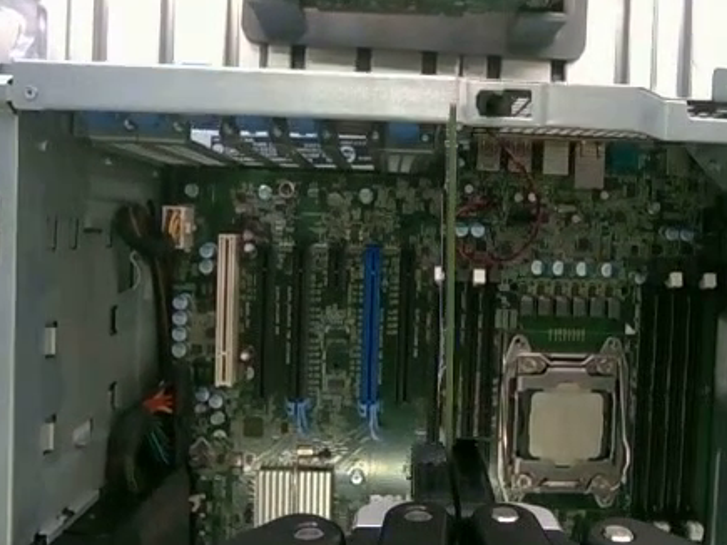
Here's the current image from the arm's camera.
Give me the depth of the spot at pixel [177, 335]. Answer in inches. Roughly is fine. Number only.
15
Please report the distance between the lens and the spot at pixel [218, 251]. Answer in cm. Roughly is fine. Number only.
38
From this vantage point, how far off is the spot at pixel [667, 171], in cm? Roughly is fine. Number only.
35
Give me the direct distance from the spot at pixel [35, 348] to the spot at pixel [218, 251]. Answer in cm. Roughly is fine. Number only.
14
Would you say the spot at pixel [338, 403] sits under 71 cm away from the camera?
Yes.
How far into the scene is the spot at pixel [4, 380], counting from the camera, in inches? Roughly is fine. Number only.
10
